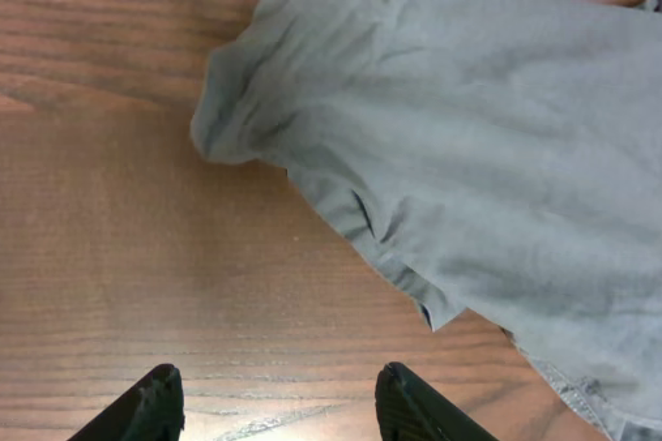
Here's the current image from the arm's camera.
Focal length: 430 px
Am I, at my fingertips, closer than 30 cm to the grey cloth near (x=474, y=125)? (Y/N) Y
